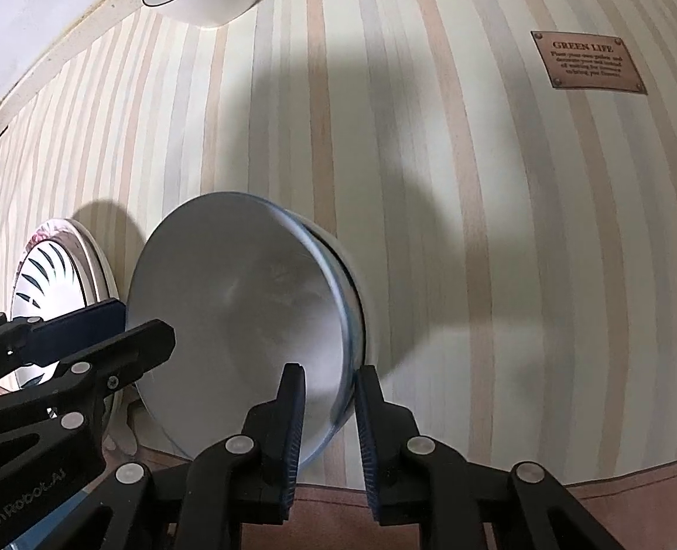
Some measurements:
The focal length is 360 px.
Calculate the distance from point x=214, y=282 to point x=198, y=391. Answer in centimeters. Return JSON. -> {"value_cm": 5.5}
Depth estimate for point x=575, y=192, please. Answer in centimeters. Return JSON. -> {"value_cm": 16.1}
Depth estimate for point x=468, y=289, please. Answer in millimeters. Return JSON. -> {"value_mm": 177}
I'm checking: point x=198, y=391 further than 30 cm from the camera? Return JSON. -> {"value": false}
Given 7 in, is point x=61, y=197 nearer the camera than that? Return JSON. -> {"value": false}
